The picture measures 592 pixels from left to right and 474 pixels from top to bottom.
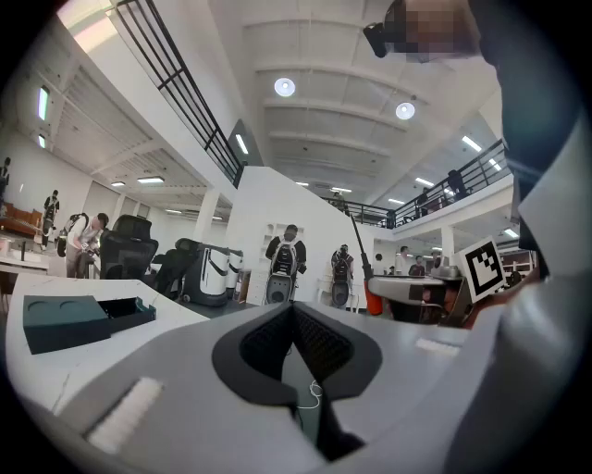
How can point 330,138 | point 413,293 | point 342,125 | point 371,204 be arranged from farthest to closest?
point 371,204
point 330,138
point 342,125
point 413,293

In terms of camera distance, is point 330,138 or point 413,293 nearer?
point 413,293

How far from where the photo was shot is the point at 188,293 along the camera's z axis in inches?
79.20

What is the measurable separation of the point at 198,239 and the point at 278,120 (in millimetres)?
5255

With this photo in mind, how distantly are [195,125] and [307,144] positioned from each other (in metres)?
4.730

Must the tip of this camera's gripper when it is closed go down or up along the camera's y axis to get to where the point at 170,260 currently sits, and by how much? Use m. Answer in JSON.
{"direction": "down", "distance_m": 0.240}

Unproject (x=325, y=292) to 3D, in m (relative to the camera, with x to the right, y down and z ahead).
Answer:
(0.808, 1.452, 3.188)

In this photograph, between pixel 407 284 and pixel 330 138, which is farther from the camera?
pixel 330 138

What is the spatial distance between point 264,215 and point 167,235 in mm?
5931

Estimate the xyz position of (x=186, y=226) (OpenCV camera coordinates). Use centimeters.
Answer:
(-514.8, -29.8, 586.8)

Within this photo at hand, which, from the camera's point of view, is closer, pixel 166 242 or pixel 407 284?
pixel 407 284

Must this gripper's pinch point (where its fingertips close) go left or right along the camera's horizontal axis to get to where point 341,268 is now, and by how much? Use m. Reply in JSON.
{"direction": "right", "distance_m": 1.038}

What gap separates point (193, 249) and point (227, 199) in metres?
2.537

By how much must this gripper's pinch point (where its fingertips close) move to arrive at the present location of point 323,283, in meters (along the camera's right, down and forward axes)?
(0.736, 1.165, 3.041)

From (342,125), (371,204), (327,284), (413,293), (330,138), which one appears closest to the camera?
(413,293)

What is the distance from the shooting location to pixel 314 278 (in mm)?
3313

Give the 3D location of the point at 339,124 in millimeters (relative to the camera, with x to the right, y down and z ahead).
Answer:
(1833, -4124, 4384)

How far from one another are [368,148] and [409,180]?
284.5 cm

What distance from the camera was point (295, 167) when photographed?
703.3 cm

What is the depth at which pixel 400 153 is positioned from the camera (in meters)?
4.512

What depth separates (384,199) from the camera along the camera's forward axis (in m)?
7.431

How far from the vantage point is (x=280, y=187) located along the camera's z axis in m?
3.894

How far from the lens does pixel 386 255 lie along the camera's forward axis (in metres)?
5.905

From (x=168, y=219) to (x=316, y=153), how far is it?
26.750ft

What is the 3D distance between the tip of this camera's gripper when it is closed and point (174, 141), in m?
2.765

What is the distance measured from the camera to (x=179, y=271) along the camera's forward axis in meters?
1.358

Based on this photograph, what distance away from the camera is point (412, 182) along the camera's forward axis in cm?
557.4
